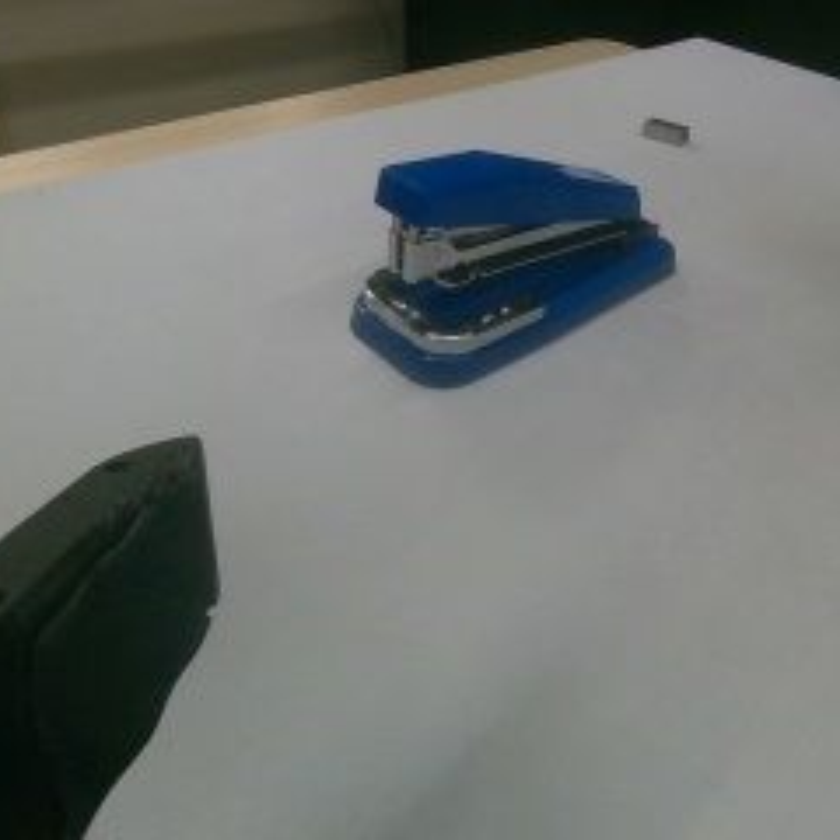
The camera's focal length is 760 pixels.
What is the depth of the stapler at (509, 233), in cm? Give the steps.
Actual size: about 10.8 cm
Endpoints: (353, 312), (616, 180)
Size in the image = sqrt((616 - 353)^2 + (312 - 180)^2) = 294 px
Depth = focal length * actual size / size in the image = 760 * 10.8 / 294 = 27.9 cm
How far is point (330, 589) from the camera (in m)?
0.188
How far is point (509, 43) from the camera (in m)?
1.255
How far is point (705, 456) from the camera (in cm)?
23.3
